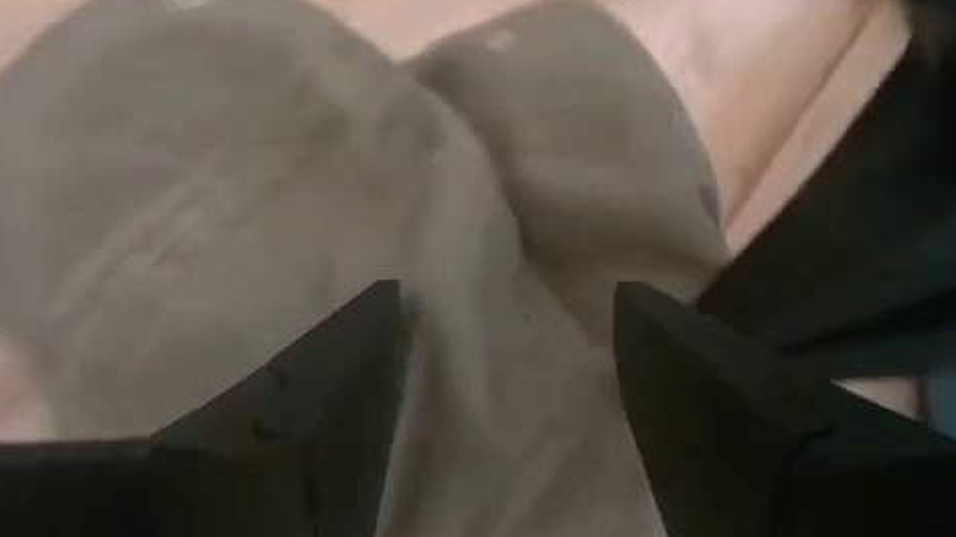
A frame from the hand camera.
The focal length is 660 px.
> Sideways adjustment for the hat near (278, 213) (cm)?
left: 5.7
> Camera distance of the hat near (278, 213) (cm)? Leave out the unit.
17.4
